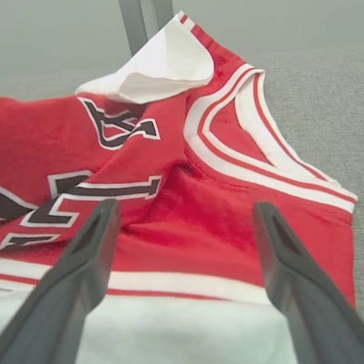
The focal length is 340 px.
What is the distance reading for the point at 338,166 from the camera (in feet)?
0.658

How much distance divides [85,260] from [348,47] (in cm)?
36.3

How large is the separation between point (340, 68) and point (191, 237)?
23.5 centimetres

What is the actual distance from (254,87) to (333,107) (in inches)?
2.35

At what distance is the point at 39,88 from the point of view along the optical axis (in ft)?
1.131

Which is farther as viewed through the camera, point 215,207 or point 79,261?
point 215,207

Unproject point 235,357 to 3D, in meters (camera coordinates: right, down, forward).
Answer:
(0.019, 0.062, 0.120)

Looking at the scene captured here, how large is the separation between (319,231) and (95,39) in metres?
0.630

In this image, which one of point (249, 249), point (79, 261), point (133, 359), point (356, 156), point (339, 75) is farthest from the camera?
point (339, 75)

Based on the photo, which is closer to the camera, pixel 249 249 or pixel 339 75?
pixel 249 249

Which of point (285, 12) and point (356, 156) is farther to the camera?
point (285, 12)

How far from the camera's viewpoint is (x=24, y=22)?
642mm

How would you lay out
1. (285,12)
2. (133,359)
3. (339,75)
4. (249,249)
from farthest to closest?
(285,12) → (339,75) → (249,249) → (133,359)

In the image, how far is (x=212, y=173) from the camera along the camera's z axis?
0.190 m

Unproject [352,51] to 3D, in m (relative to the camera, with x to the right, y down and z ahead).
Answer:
(0.169, -0.131, 0.337)

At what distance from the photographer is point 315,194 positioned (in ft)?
0.575

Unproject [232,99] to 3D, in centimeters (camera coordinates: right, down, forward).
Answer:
(3.7, -6.2, 25.1)

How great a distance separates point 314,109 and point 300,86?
0.041 meters

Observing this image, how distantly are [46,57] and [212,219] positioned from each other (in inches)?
25.86

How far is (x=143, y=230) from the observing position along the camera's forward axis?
0.557 ft

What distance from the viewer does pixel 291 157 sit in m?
0.202

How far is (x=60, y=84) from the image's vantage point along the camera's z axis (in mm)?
351

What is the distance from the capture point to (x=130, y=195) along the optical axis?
6.65 inches
